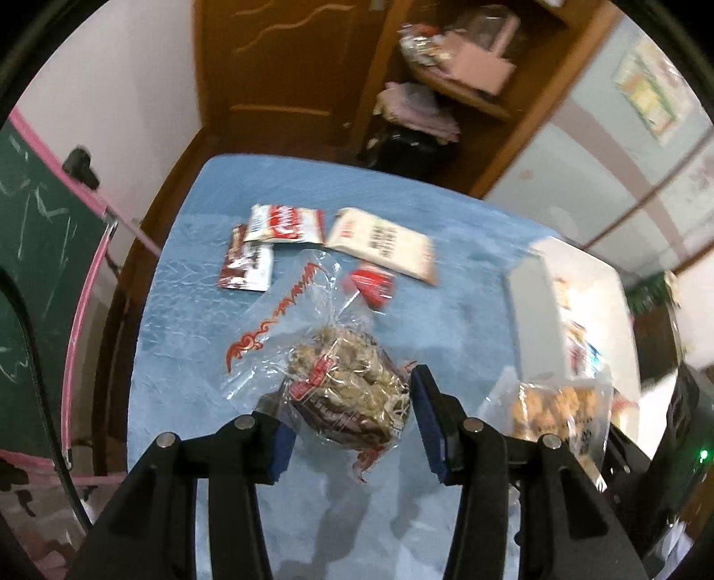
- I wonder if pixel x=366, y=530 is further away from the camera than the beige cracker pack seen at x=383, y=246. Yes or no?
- no
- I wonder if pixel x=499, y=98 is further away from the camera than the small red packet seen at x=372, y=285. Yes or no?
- yes
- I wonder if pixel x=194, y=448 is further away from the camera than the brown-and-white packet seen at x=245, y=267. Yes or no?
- no
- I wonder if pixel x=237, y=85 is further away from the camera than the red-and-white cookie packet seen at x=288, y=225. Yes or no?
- yes
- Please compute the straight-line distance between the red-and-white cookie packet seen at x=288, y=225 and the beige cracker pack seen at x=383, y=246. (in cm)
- 10.3 cm
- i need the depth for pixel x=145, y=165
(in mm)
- 758 mm
